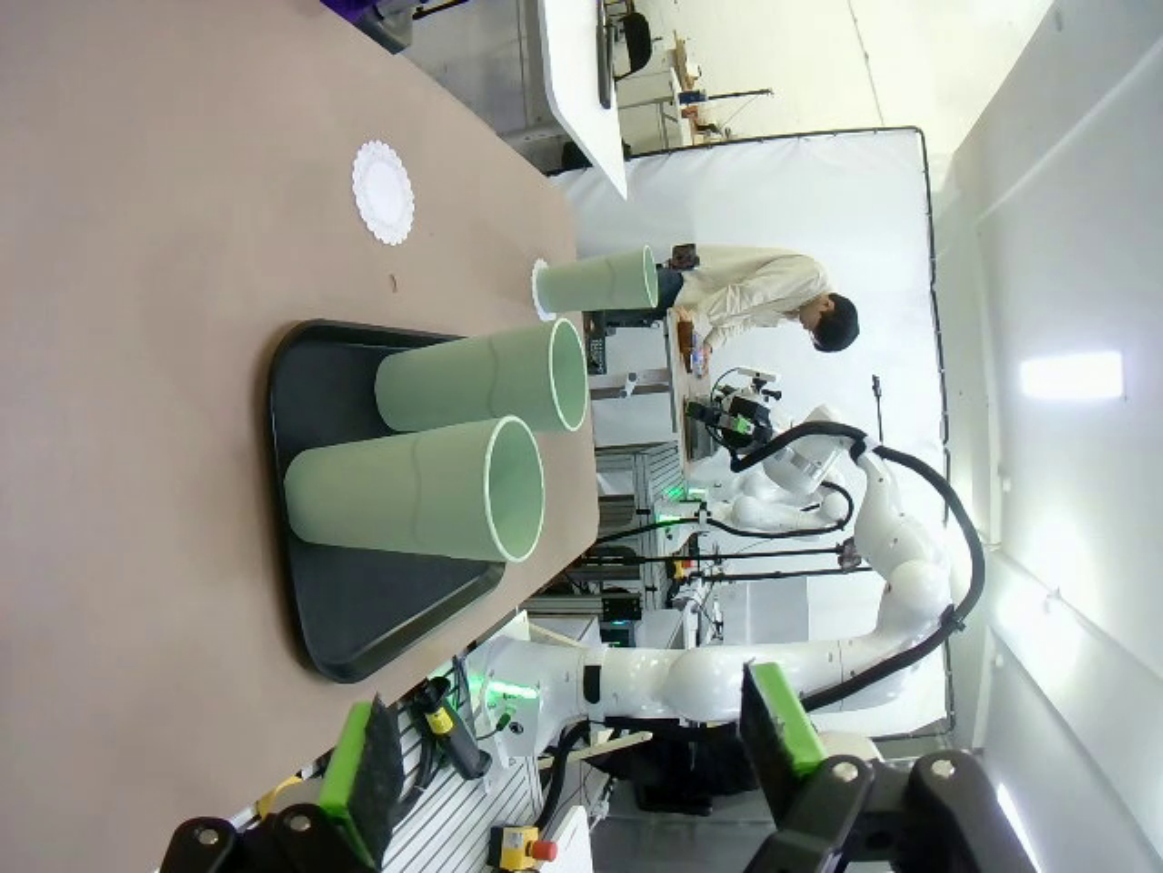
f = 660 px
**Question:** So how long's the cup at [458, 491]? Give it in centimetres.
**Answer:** roughly 17.0cm

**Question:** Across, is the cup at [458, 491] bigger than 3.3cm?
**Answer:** yes

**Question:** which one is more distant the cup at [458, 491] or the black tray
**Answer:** the black tray

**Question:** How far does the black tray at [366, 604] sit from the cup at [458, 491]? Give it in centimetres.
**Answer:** roughly 21.2cm

